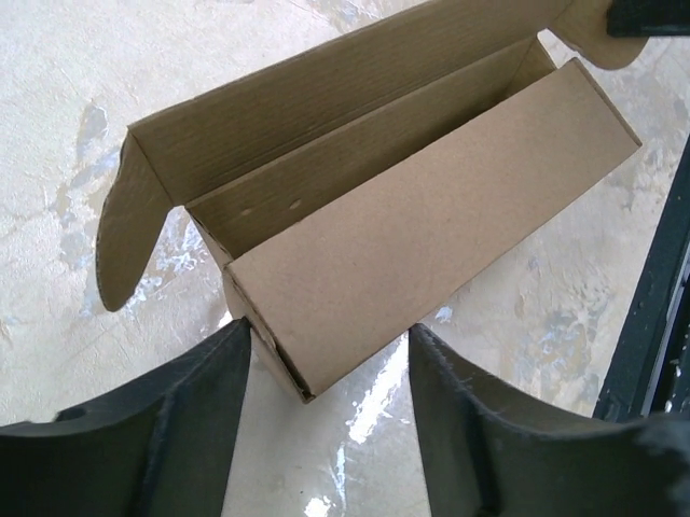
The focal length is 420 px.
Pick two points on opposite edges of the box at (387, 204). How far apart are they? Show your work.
Physical span ≈ 8.7 cm
Edges: (321, 45), (431, 310)
Span in the image = √((431 − 321)² + (310 − 45)²) = 287 px
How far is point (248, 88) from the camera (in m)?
0.113
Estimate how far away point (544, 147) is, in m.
0.166
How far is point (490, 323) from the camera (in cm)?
24.6
